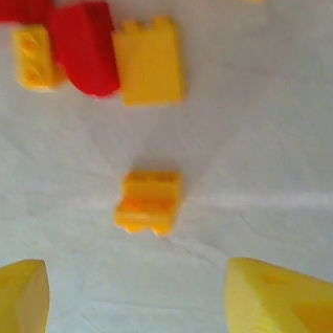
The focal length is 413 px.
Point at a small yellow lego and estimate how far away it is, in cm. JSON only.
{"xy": [149, 200], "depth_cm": 22.6}
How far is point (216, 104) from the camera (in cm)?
21.7
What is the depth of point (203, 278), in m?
0.25
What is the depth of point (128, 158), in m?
0.24
